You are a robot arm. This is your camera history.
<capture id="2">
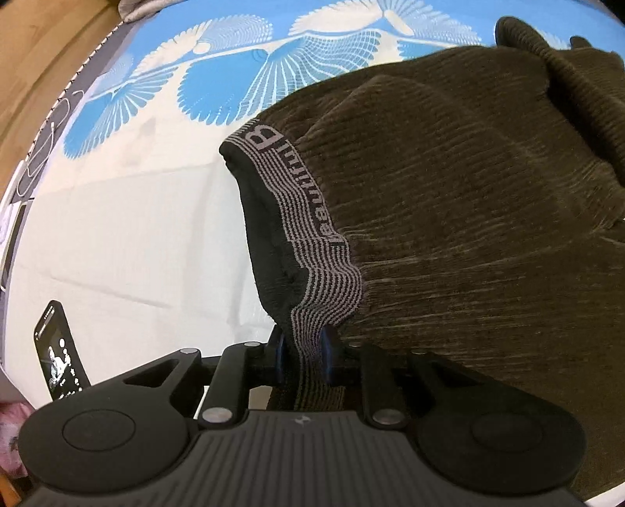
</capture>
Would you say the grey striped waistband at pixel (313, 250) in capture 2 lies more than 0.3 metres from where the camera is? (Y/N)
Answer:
N
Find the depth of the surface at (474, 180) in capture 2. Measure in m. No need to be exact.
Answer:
0.16 metres
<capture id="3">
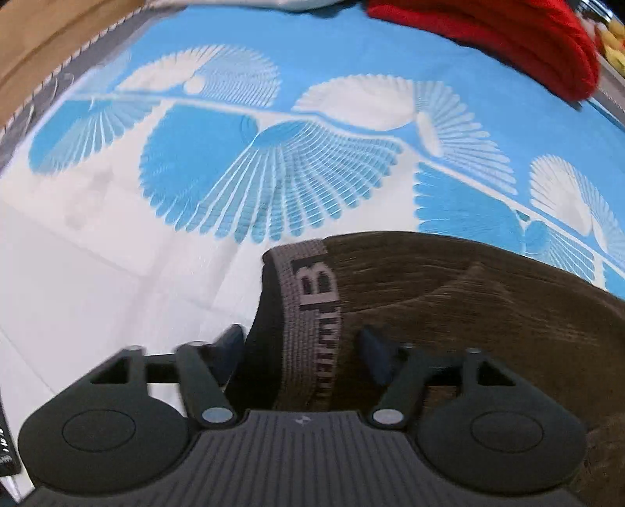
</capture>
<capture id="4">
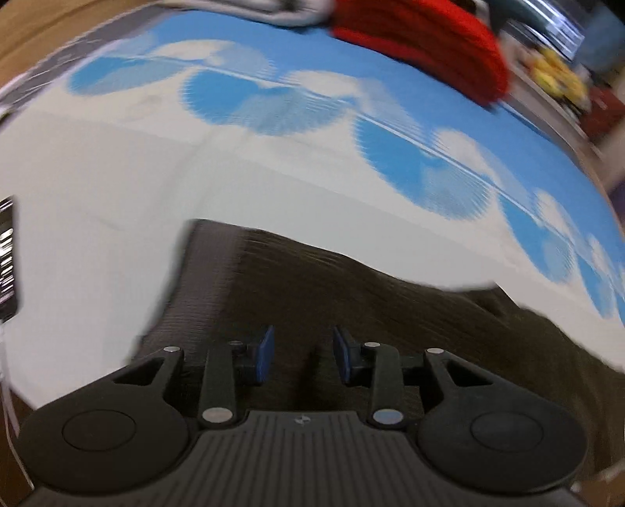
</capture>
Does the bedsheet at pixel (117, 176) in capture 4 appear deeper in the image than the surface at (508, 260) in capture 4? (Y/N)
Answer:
N
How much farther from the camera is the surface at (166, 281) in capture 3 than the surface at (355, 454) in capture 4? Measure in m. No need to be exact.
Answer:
0.16 metres
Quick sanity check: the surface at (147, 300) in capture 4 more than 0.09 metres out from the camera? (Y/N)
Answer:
Y
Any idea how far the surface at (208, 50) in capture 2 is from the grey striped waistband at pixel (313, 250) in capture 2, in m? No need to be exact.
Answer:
0.41 metres
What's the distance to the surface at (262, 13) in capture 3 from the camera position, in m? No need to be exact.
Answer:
0.42 metres
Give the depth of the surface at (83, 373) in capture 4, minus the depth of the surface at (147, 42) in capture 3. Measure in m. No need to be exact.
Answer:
-0.20 metres
